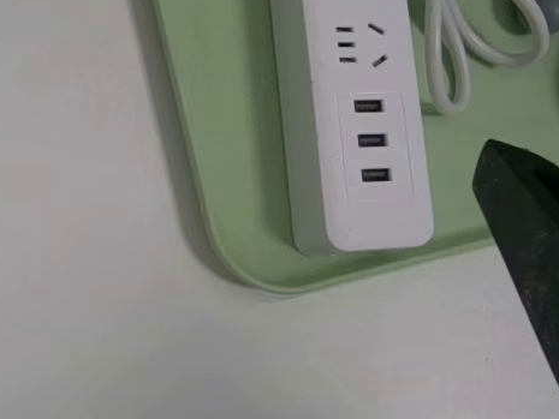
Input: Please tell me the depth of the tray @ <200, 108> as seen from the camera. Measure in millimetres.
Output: 324
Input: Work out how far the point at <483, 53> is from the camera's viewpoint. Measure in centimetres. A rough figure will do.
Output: 38
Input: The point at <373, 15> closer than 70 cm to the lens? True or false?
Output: true
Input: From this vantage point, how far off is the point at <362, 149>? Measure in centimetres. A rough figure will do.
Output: 32
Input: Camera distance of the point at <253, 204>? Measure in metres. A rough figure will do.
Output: 0.33
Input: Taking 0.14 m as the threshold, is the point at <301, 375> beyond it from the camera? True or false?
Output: true
